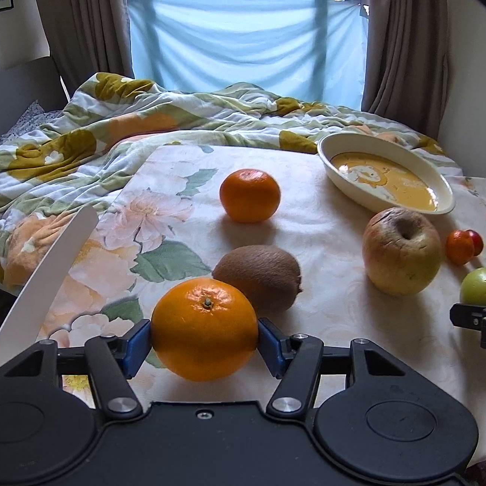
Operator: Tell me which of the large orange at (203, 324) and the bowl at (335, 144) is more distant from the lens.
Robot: I'd go with the bowl.
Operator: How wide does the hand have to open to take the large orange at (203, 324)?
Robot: I'd put it at 2.0 inches.
